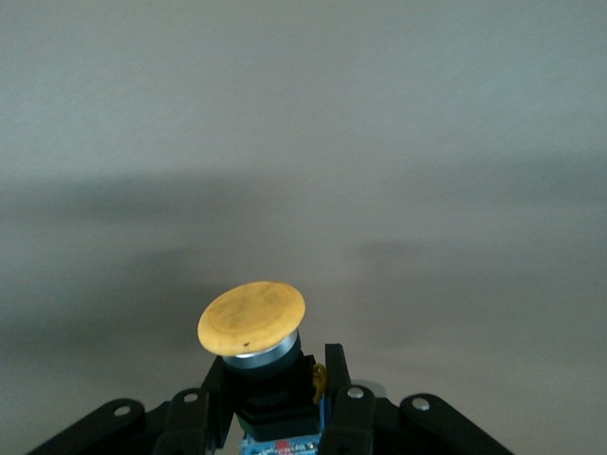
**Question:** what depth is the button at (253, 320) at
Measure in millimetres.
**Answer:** 128 millimetres

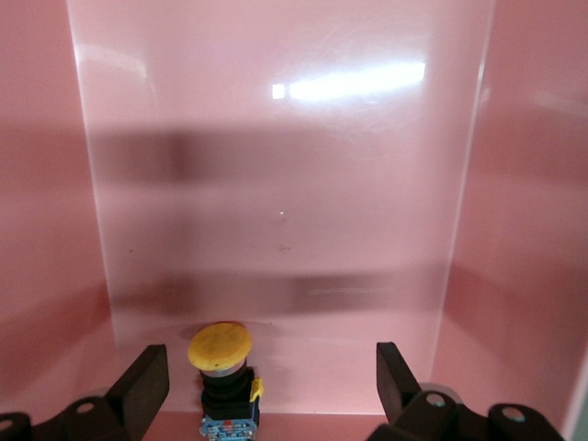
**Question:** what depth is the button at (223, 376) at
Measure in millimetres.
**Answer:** 210 millimetres

